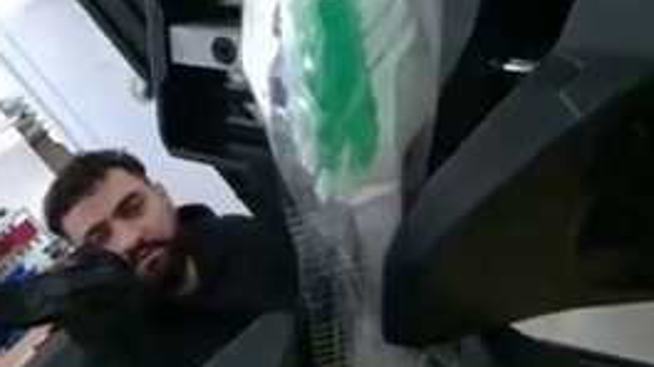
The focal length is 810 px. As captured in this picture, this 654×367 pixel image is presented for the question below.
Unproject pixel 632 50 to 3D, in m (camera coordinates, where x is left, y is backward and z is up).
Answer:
(-0.043, -0.115, 0.019)

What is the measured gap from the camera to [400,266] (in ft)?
0.289

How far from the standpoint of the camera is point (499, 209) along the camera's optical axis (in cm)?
9.6

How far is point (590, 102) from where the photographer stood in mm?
107

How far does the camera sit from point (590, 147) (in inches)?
4.23

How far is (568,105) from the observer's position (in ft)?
0.348

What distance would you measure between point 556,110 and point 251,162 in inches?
3.92

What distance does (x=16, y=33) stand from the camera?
13.438 feet

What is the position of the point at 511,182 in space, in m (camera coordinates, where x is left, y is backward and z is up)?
(-0.022, -0.096, 0.000)

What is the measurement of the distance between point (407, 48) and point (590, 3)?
39mm

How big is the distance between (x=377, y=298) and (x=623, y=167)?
0.050 meters

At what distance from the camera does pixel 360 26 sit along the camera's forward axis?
0.097 m

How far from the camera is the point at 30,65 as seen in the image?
4.152 m

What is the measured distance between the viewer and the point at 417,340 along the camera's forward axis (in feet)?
0.303

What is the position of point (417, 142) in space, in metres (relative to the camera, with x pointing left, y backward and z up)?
(-0.011, -0.098, 0.005)
